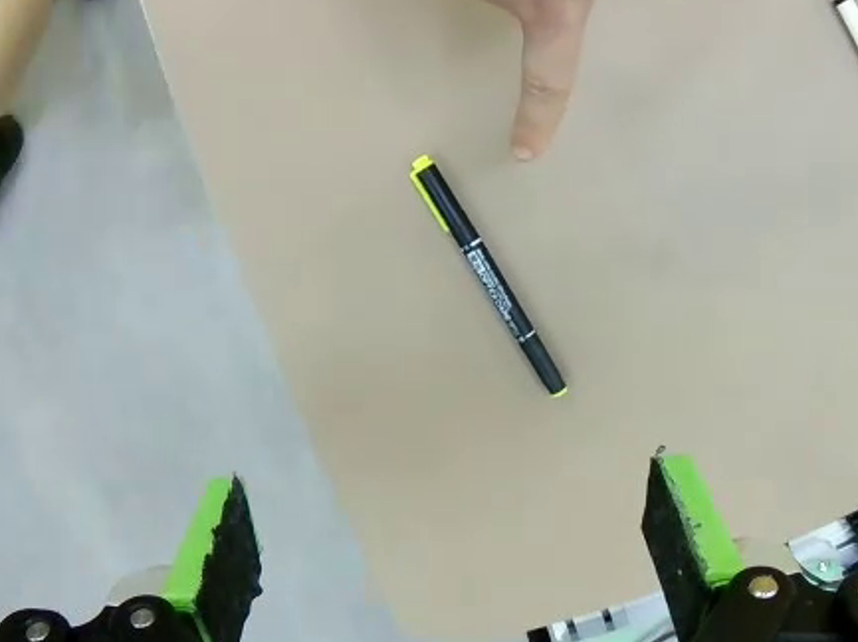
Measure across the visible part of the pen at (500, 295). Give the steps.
Actual size ≈ 13.5 cm
Edge pixels: (416, 160), (563, 395)
Size in pixels = √((563 − 416)² + (395 − 160)²) = 277 px
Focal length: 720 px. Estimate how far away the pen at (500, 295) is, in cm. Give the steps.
Distance from the camera = focal length × actual size / size in pixels = 720 × 13.5 / 277 = 35.1 cm
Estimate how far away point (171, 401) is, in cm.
134.6
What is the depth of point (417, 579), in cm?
37.4
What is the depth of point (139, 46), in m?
1.27
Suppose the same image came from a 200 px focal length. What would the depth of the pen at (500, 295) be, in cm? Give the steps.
Distance from the camera = focal length × actual size / size in pixels = 200 × 13.5 / 277 = 9.7 cm
